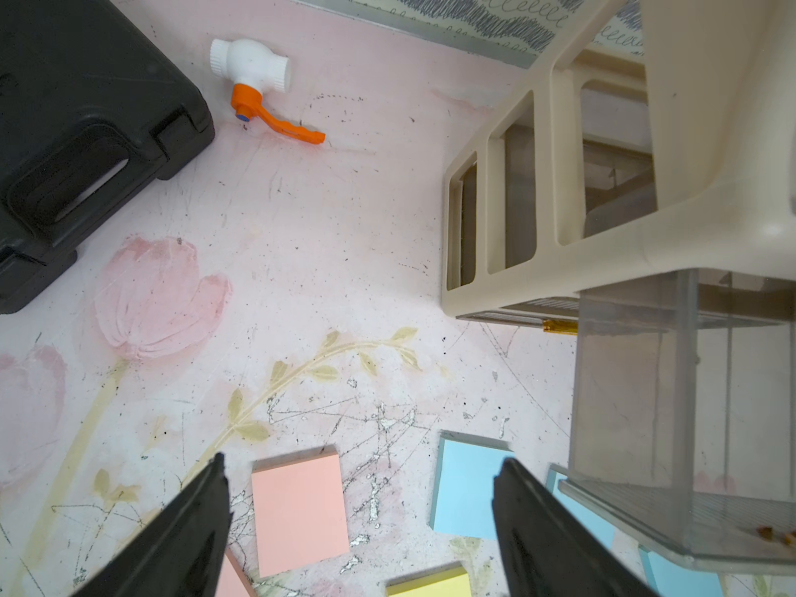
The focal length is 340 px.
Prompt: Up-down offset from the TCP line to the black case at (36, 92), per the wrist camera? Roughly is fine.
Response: 10 cm up

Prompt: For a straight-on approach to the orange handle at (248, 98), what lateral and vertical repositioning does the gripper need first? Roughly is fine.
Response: 11 cm left, 10 cm up

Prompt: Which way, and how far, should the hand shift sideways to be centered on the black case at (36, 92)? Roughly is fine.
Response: 24 cm left

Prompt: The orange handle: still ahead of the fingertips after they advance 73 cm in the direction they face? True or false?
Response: False

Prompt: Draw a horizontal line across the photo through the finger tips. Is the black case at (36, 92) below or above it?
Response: Above

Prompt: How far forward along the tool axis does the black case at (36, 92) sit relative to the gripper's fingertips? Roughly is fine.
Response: 22 cm

